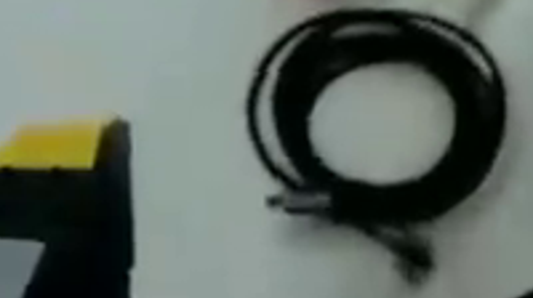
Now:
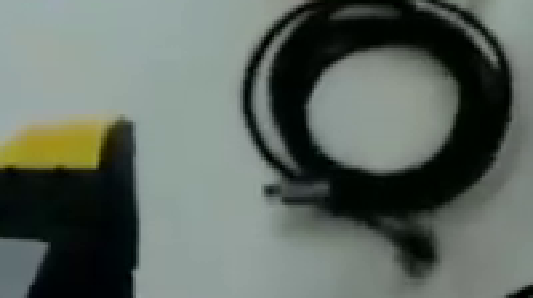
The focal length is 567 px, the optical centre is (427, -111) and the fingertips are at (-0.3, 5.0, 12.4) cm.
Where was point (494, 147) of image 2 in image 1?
[490, 159]
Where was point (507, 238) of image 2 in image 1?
[504, 247]
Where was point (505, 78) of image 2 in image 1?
[499, 93]
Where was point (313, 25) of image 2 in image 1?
[314, 42]
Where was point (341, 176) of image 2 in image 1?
[342, 187]
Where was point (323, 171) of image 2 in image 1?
[325, 183]
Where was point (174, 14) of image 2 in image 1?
[180, 30]
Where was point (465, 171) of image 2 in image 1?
[461, 183]
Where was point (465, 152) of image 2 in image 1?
[462, 165]
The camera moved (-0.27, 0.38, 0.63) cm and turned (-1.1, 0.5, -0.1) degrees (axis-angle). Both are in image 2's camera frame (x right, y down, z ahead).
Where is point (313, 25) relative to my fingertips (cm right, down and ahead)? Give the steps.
Same point in image 1: (314, 42)
Lens distortion: small
Without the rotation = (314, 42) rotated by (1.1, -0.5, 0.1) degrees = (309, 30)
Disparity in y = 30 - 25 = 5 px, too small to triangulate
Estimated depth ≈ 25.0 cm
Right of the camera ≈ -5.2 cm
Down from the camera ≈ 6.2 cm
From the fingertips = (right, down, depth) - fingertips = (-5.2, 6.2, 25.0) - (-0.3, 5.0, 12.4) = (-4.9, 1.2, 12.6) cm
If I closed now, would that point be between the fingertips? no
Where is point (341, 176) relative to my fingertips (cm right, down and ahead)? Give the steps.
Same point in image 1: (342, 187)
Lens distortion: too large to triangulate
Estimated depth ≈ 18.8 cm
Right of the camera ≈ -3.2 cm
Down from the camera ≈ 10.6 cm
From the fingertips = (right, down, depth) - fingertips = (-3.2, 10.6, 18.8) - (-0.3, 5.0, 12.4) = (-2.9, 5.6, 6.4) cm
If I closed now, would that point be between the fingertips? no
